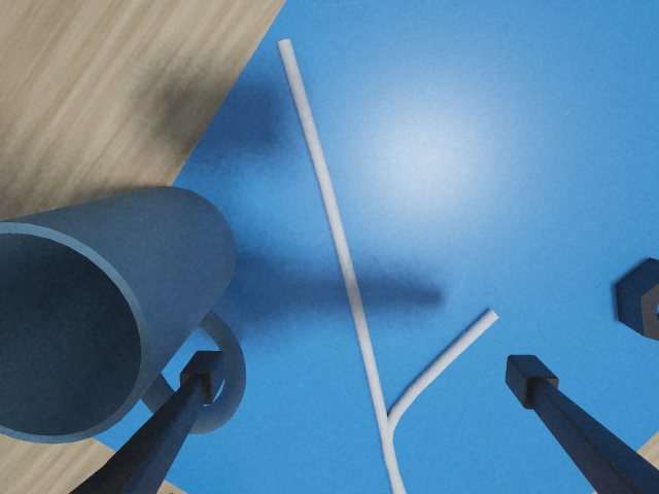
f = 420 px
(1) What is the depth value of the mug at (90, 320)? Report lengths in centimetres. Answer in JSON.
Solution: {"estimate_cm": 19.6}
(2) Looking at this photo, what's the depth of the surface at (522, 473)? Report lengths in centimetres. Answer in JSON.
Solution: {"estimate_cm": 26.0}
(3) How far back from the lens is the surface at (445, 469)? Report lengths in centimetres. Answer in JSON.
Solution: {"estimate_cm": 26.1}
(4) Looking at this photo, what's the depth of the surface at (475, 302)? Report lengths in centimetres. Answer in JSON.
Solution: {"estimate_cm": 23.4}
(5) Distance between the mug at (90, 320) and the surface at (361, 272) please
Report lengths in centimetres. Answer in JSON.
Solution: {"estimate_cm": 13.6}
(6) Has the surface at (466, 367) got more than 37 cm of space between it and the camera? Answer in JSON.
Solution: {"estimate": false}
